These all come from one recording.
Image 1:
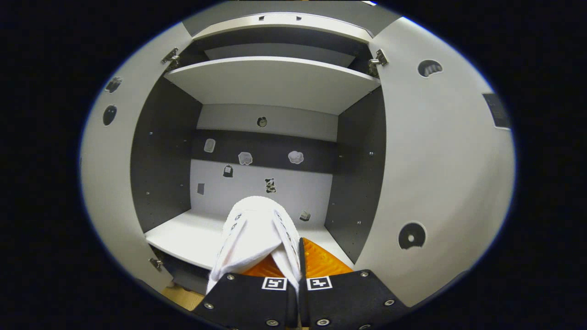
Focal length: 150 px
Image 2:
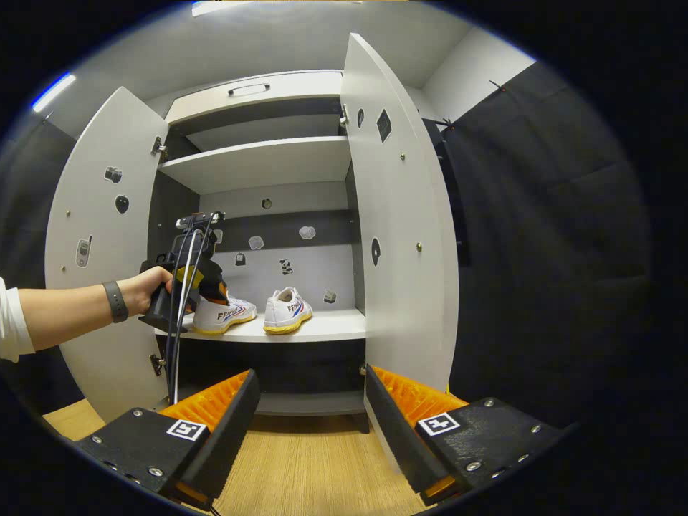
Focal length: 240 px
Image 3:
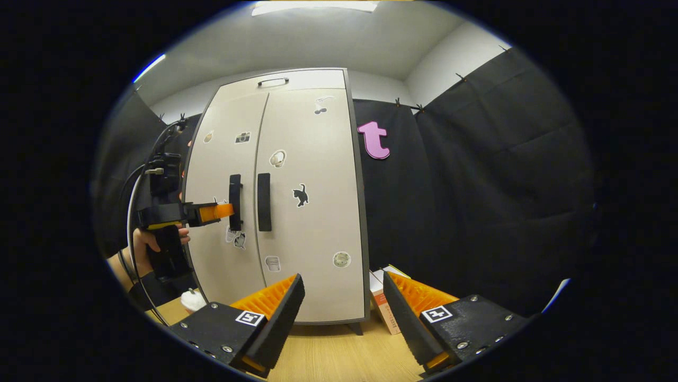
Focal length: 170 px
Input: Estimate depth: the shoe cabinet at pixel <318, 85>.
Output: ~466 millimeters.
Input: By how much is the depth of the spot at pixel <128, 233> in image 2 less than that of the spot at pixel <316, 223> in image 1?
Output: 170 millimeters.
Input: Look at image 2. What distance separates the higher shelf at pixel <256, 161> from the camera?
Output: ~481 millimeters.
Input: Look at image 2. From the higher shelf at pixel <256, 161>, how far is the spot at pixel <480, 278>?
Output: ~914 millimeters.
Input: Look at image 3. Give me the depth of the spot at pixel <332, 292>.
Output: ~369 millimeters.
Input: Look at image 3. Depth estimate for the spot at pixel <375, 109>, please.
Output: ~966 millimeters.
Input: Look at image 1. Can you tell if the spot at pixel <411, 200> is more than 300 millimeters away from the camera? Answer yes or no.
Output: No.
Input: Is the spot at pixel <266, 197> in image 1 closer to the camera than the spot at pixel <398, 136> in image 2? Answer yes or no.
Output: No.
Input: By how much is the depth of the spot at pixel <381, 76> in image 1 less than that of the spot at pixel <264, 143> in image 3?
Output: 224 millimeters.
